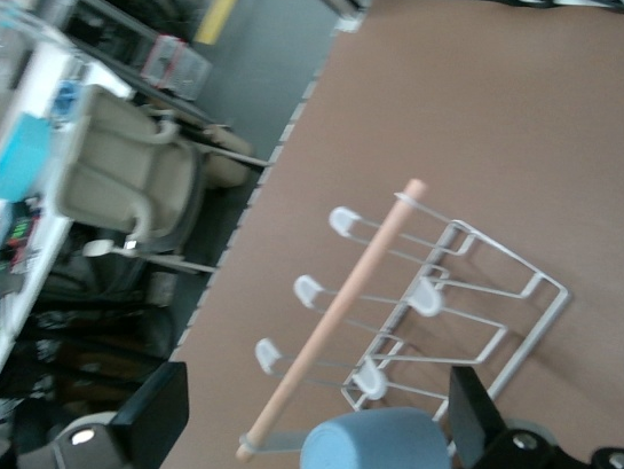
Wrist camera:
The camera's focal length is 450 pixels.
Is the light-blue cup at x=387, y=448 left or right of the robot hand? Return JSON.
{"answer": "right"}

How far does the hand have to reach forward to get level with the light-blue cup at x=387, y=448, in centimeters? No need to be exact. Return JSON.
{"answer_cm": 13}

